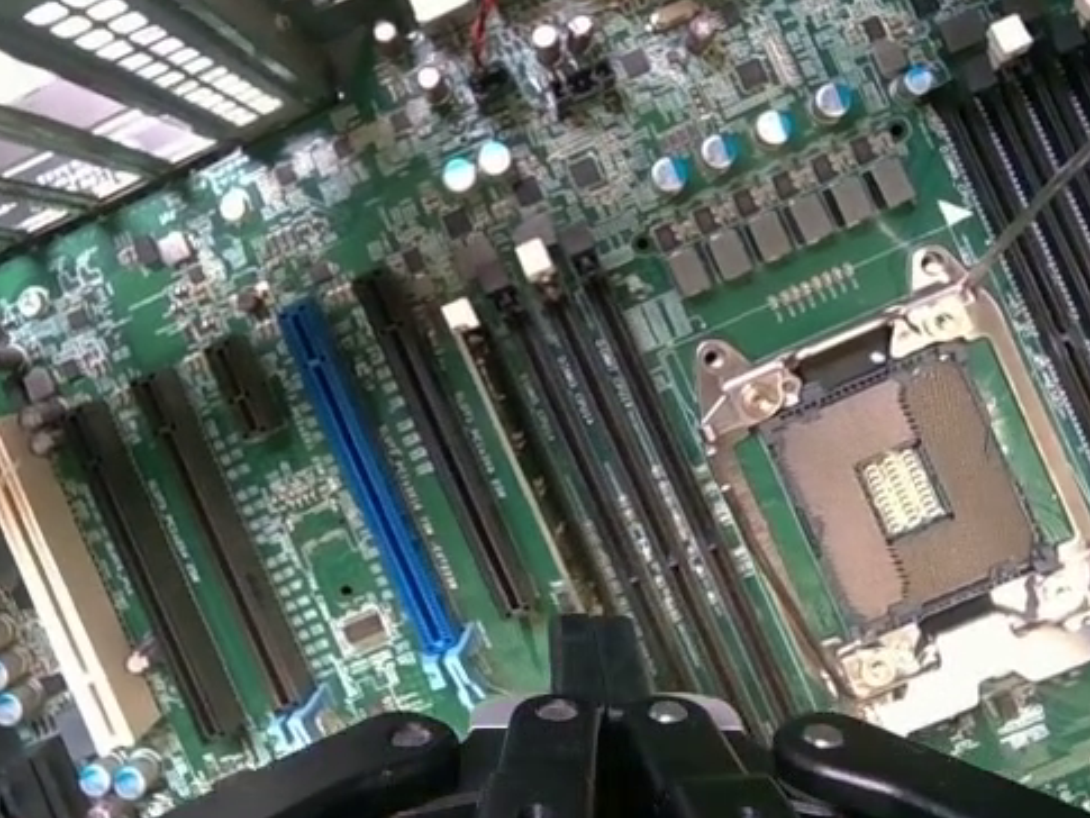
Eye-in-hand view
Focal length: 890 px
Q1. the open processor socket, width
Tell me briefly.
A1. It measures about 0.076 m.

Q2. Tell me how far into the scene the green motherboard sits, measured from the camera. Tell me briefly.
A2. About 0.214 m from the camera.

